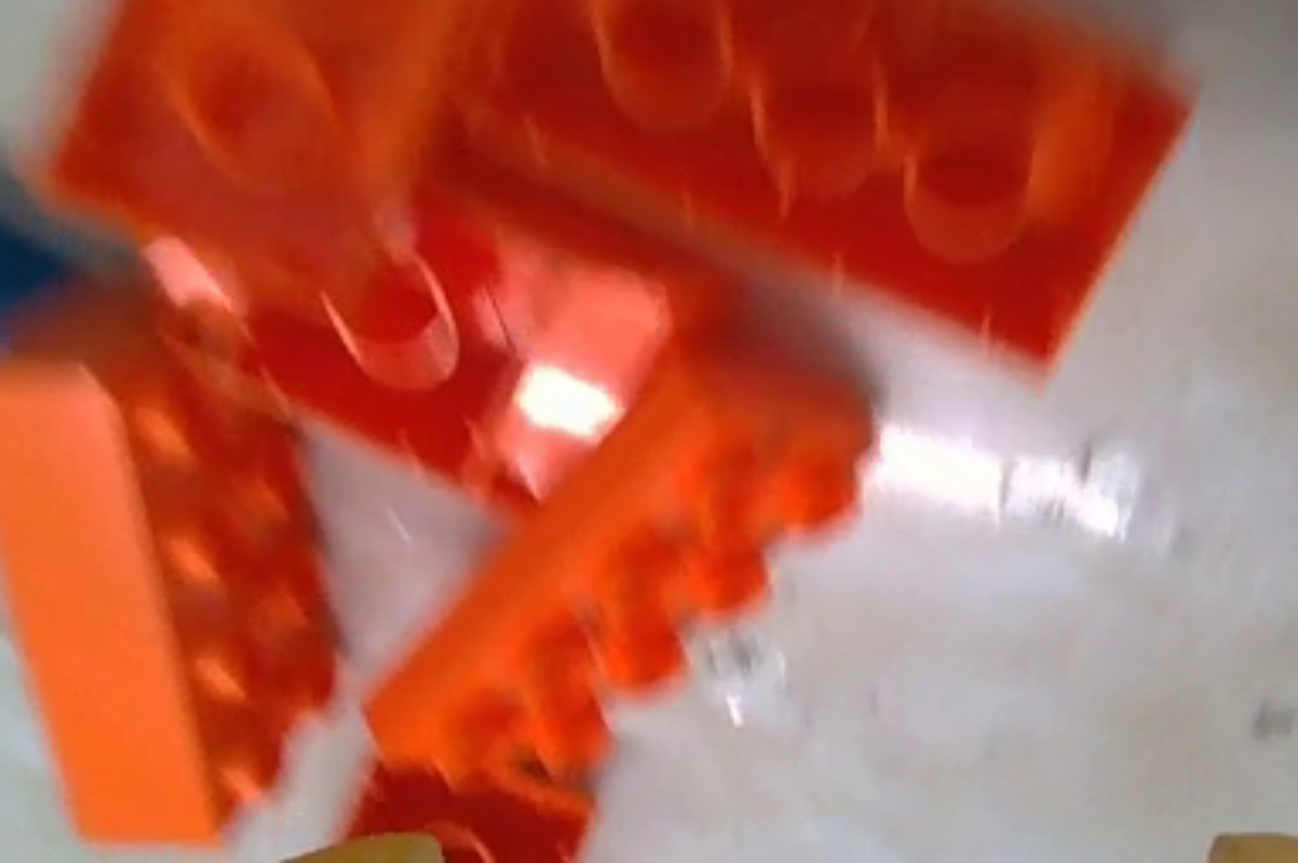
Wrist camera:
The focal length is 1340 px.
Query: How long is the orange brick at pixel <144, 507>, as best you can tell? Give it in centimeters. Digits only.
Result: 6.4
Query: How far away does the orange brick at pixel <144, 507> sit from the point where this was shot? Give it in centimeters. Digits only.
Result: 14.2
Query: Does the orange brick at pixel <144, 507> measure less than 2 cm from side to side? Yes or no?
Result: no
